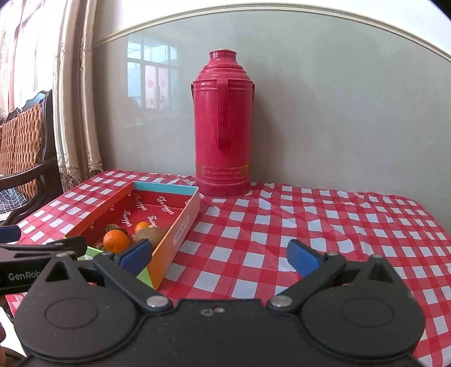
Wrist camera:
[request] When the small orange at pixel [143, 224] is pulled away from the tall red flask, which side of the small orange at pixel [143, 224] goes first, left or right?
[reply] Left
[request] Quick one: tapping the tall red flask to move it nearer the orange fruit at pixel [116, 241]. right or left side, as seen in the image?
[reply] Right
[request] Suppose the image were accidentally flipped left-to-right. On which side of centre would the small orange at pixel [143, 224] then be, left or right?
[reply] Right
